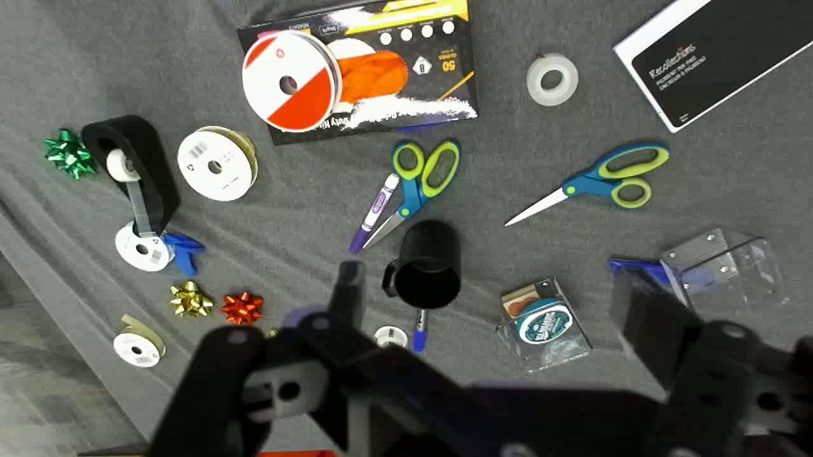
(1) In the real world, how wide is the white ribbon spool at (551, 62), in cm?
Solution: 5.7
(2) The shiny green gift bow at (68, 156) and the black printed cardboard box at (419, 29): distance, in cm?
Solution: 52.2
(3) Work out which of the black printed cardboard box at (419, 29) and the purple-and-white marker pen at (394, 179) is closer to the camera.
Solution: black printed cardboard box
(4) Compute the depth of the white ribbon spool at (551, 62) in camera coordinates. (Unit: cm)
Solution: 51.9
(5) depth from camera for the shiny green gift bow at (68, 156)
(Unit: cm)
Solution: 64.5
